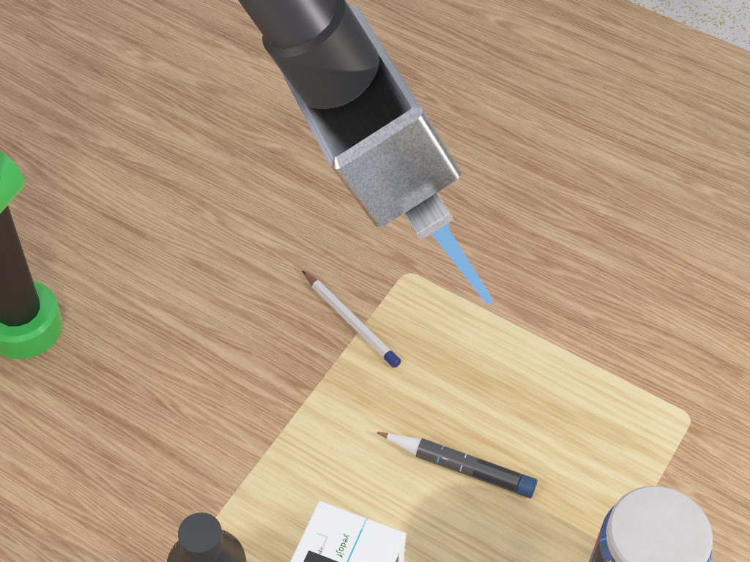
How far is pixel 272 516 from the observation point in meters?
1.10

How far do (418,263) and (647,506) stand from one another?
1.264 feet

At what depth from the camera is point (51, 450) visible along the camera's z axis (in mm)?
1131

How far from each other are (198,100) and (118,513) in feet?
1.57

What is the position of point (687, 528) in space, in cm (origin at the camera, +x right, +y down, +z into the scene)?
(22.5, 17.9, 94.5)

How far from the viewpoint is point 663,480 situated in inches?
44.25

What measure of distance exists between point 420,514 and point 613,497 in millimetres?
165

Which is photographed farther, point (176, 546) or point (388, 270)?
point (388, 270)

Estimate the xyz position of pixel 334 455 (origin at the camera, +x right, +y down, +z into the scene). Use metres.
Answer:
(-0.035, 0.151, 1.132)

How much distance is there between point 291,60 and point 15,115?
80.0cm

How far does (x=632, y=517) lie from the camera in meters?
0.95

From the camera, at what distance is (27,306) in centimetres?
115.1

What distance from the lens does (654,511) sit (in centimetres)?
95.2

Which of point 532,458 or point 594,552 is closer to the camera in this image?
point 594,552

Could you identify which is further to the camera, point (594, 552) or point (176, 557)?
point (594, 552)

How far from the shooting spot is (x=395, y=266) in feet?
4.11

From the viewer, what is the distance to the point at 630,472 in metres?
1.13

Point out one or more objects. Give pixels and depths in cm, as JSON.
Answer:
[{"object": "marker", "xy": [466, 464], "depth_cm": 111.1}]
